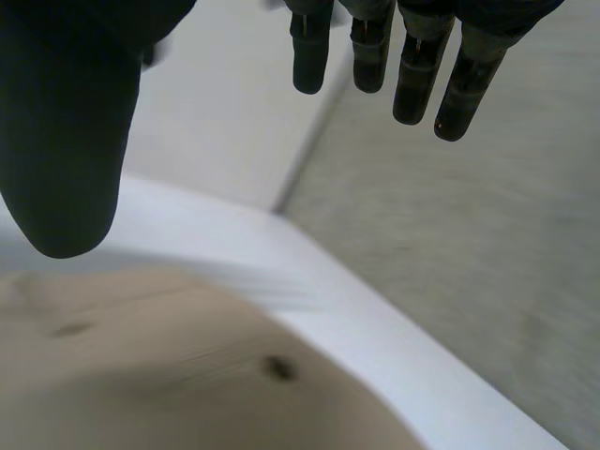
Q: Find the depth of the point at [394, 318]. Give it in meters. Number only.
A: 0.619
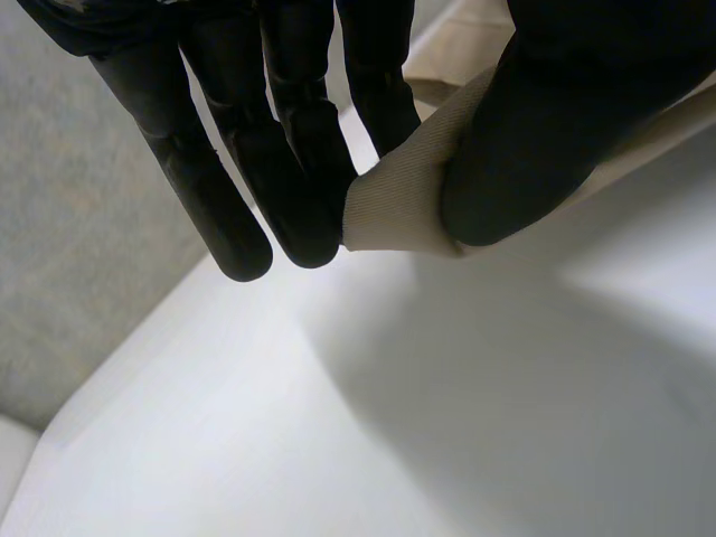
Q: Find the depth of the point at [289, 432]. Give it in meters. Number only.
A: 0.198
